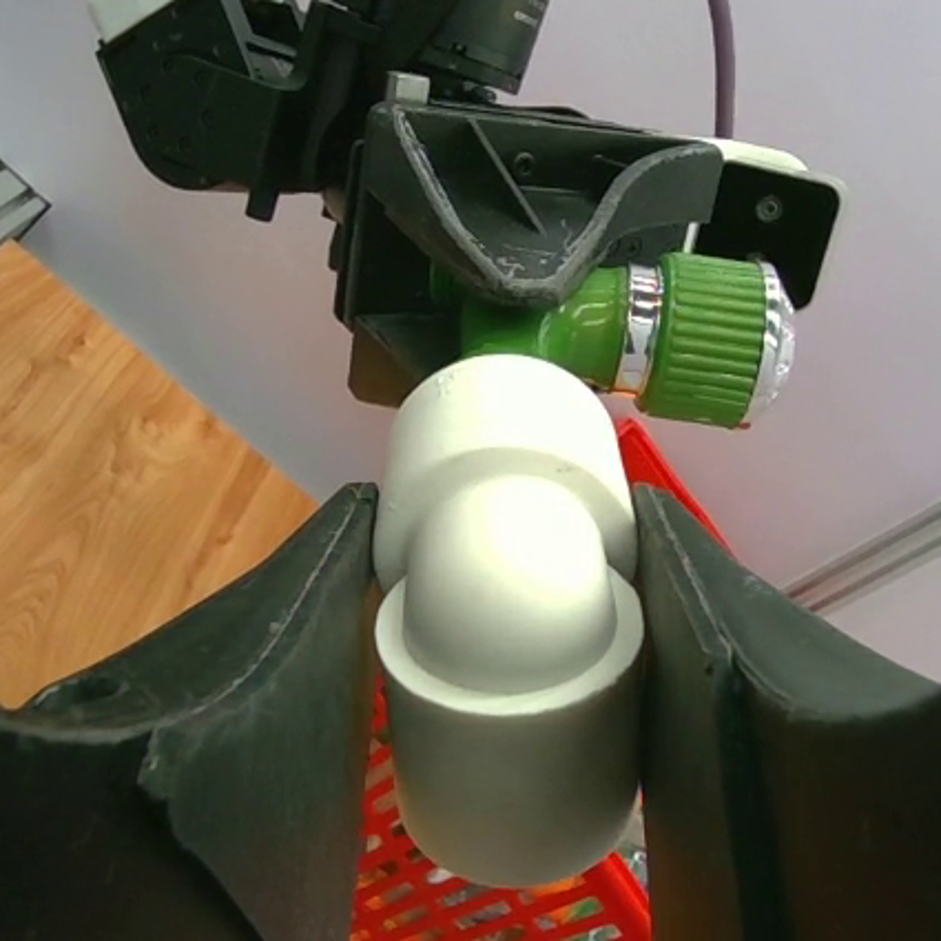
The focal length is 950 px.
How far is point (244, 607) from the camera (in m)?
0.10
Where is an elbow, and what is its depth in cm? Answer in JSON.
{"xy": [508, 612], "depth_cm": 10.7}
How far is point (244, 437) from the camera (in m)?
0.88
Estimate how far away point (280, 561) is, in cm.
11.2
